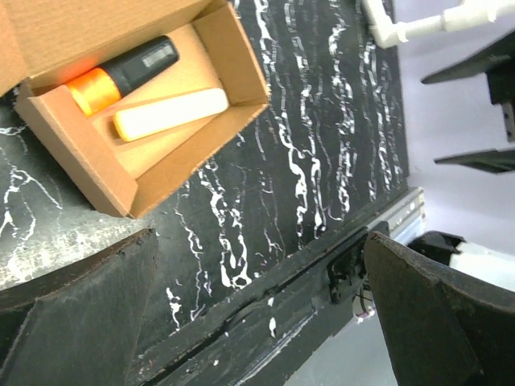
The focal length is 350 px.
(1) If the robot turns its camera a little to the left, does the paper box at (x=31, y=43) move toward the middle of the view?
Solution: Yes.
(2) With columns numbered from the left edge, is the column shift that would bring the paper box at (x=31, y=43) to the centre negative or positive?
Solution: Positive.
